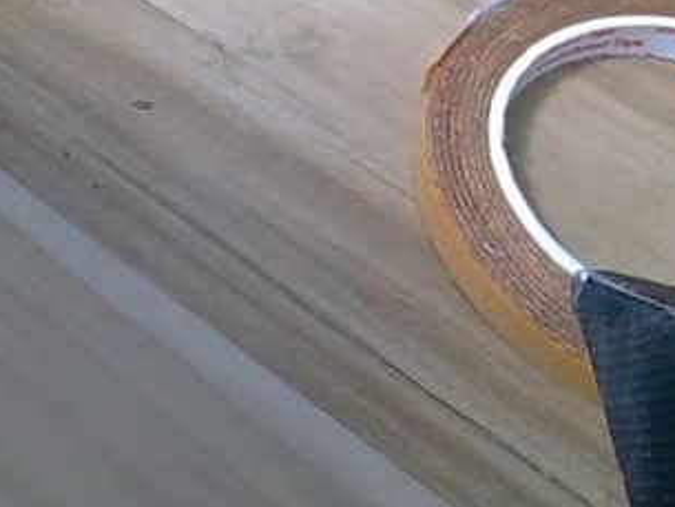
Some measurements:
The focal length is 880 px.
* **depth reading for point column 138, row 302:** 16.7 cm
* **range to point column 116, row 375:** 15.9 cm
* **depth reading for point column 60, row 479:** 14.9 cm
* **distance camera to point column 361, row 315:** 17.2 cm
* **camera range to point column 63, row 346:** 16.0 cm
